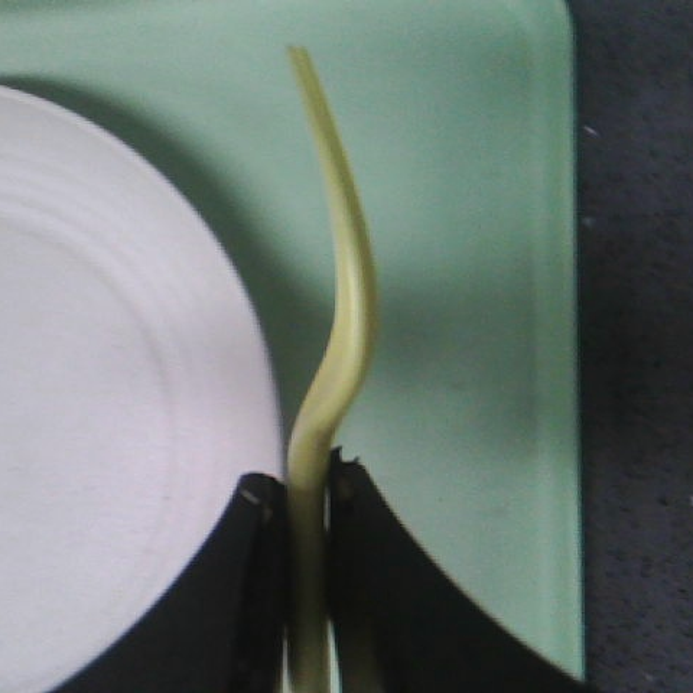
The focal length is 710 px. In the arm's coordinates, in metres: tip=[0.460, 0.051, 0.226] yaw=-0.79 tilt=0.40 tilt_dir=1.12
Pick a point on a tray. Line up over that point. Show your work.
Tray: pixel (451, 90)
Going straight down, the gripper lands at: (309, 524)
Gap right in the image ≈ 0.031 m
Gap up in the image ≈ 0.104 m
Image right, in the arm's axes = (cos(yaw), sin(yaw)) = (cos(-0.79), sin(-0.79)) = (0.704, -0.710)
Image up, in the arm's axes = (-sin(yaw), cos(yaw)) = (0.710, 0.704)
Move = gap right × image right + gap up × image up = 0.031 × (0.704, -0.710) + 0.104 × (0.710, 0.704) = (0.096, 0.051) m
New position = tip + move = (0.460, 0.051) + (0.096, 0.051) = (0.556, 0.102) m
Length of the move = √(0.096² + 0.051²) = 0.109 m
Lined up already (within 0.02 m)? 0.109 ≥ 0.02, so no
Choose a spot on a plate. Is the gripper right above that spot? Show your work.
Plate: pixel (57, 400)
Going straight down, the gripper lands at: (309, 524)
Gap right in the image ≈ -0.093 m
Gap up in the image ≈ 0.014 m
Image right, in the arm's axes = (cos(yaw), sin(yaw)) = (cos(-0.79), sin(-0.79)) = (0.704, -0.710)
Image up, in the arm's axes = (-sin(yaw), cos(yaw)) = (0.710, 0.704)
Move = gap right × image right + gap up × image up = -0.093 × (0.704, -0.710) + 0.014 × (0.710, 0.704) = (-0.056, 0.076) m
New position = tip + move = (0.460, 0.051) + (-0.056, 0.076) = (0.404, 0.127) m
Length of the move = √((-0.056)² + 0.076²) = 0.094 m
Lined up (within 0.02 m)? 0.094 ≥ 0.02, so no
